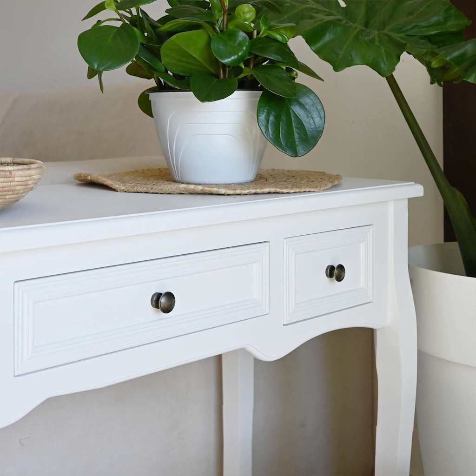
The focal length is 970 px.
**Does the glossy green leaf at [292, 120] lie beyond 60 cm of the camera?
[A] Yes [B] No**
A

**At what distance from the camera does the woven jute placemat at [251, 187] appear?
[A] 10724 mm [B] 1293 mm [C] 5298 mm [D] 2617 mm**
B

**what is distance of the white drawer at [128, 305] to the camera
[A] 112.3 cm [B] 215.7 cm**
A

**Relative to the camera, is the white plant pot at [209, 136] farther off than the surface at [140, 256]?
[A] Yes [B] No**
A

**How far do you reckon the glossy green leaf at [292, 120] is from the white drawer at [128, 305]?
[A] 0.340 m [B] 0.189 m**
A

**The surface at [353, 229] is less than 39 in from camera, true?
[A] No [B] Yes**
A

